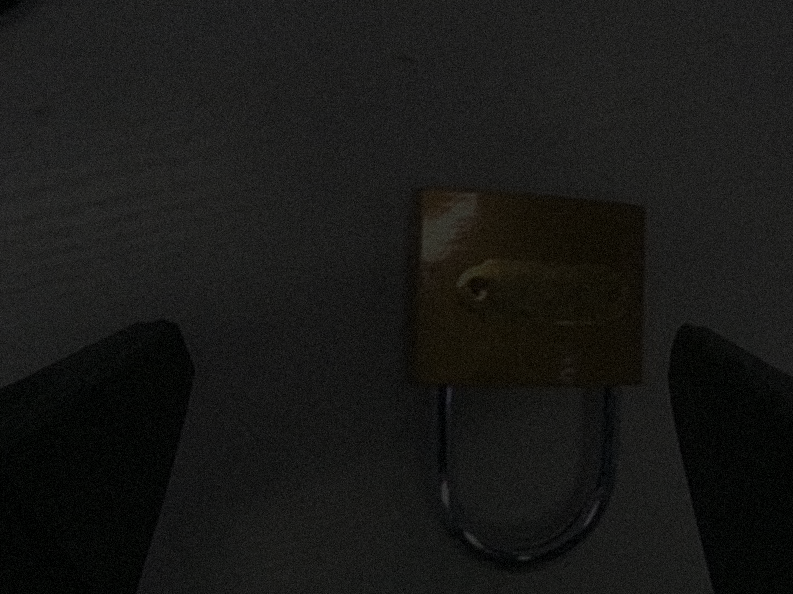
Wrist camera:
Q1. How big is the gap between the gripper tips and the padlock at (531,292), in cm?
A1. approximately 7.7cm

